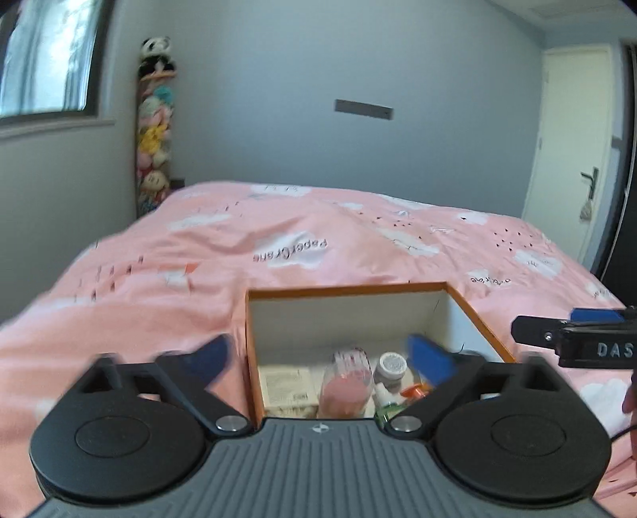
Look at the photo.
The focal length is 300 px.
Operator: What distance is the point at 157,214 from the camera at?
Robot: 84.3 cm.
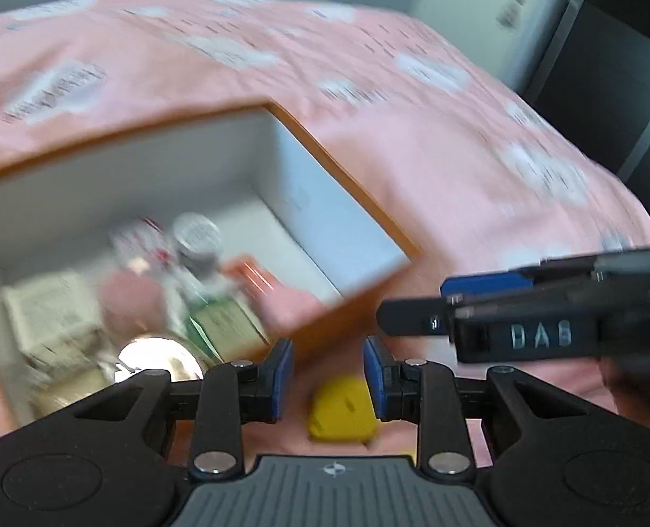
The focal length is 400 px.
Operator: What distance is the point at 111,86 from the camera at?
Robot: 47.0 cm.
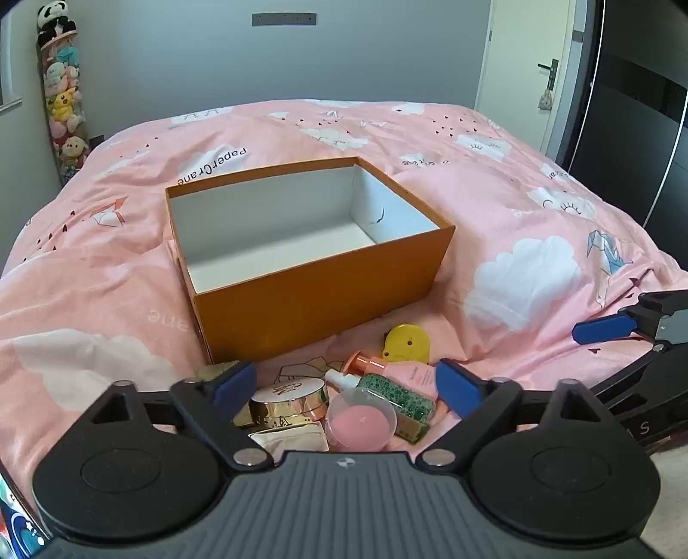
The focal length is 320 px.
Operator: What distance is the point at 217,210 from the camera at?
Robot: 40.8 cm.
